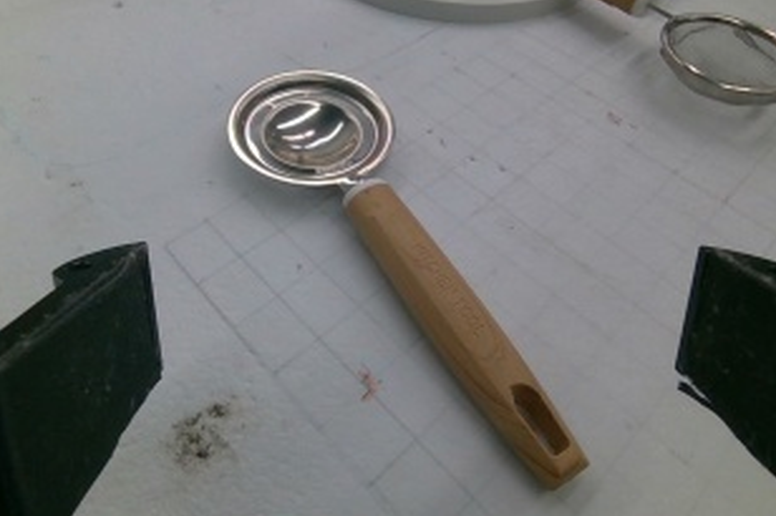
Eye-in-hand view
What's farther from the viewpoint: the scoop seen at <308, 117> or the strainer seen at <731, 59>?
The strainer
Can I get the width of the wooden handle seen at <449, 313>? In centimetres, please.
2.1 cm
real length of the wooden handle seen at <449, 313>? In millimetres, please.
122 mm
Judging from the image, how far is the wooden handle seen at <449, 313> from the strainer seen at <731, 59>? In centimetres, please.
25.8 cm
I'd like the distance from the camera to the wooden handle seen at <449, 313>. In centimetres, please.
18.2 cm
